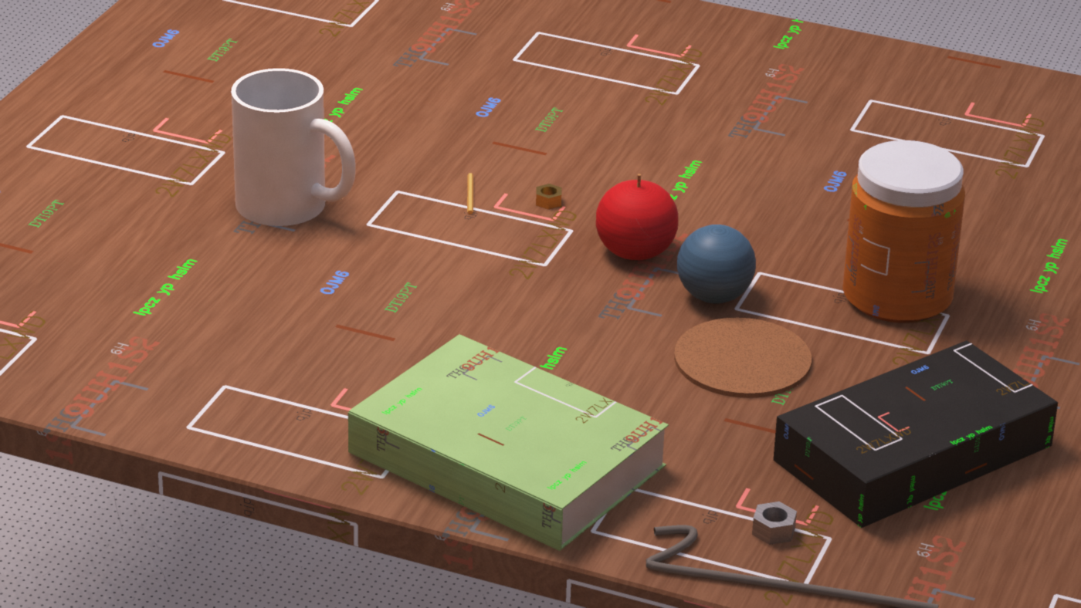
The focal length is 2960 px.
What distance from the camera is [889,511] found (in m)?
1.916

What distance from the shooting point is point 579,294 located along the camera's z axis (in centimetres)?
213.9

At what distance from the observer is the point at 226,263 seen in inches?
85.16

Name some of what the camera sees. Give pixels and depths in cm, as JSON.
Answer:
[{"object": "mug", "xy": [284, 148], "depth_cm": 217.5}, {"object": "jar", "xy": [904, 231], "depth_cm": 207.0}]

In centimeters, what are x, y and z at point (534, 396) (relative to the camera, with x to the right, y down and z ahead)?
(-0.4, 6.1, 196.8)

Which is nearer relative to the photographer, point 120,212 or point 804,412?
point 804,412

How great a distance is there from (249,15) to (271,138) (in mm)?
357

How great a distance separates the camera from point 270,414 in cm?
200.0

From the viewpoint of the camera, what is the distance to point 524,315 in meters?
2.113

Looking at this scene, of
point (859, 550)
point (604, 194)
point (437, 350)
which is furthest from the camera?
point (604, 194)

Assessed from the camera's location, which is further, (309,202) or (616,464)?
(309,202)

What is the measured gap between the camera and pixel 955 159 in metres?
2.094

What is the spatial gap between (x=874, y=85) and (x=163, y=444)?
2.445 ft

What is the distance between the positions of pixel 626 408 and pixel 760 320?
188mm

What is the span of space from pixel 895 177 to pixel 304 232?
17.55 inches

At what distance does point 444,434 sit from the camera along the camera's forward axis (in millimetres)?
1928

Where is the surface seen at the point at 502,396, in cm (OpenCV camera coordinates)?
(-2.5, 6.1, 196.7)

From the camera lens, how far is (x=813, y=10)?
3.907 metres
